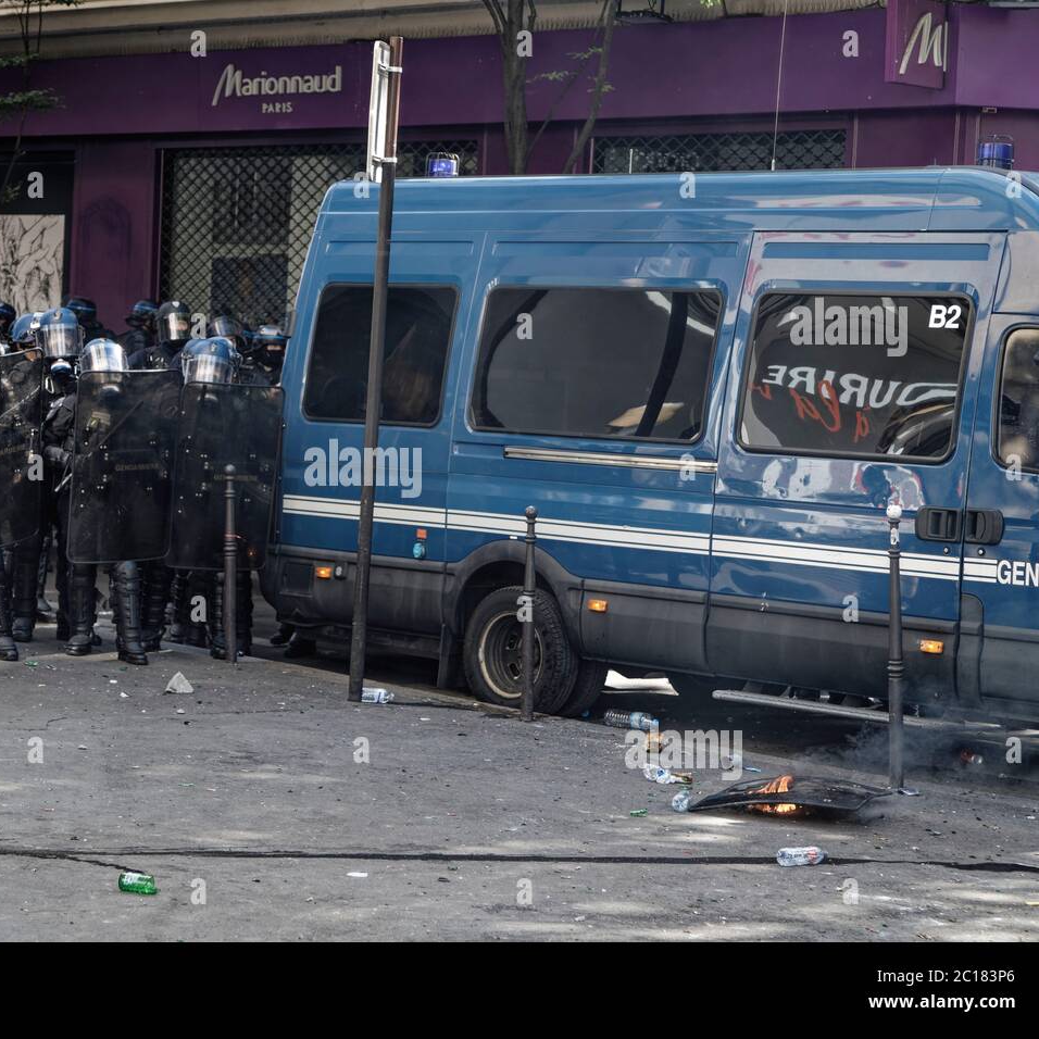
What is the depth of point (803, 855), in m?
7.539
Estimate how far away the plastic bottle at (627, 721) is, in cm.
1085.9
